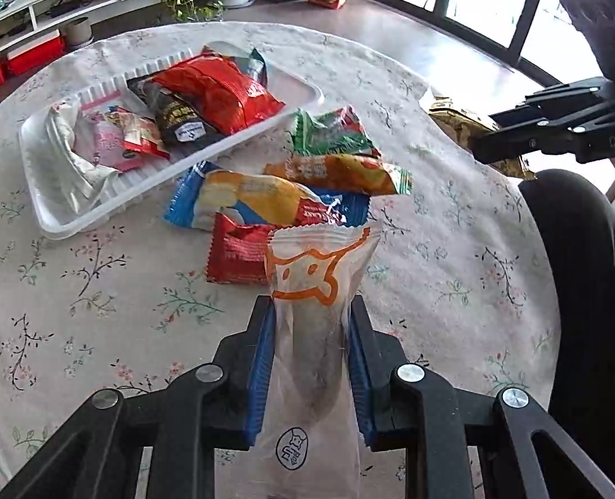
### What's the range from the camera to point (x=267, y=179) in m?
0.232

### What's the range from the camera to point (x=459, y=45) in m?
1.787

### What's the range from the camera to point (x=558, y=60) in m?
1.472

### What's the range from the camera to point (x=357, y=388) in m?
0.086

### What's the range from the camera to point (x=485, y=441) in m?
0.065

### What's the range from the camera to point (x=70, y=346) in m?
0.177

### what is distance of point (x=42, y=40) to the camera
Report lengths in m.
1.198

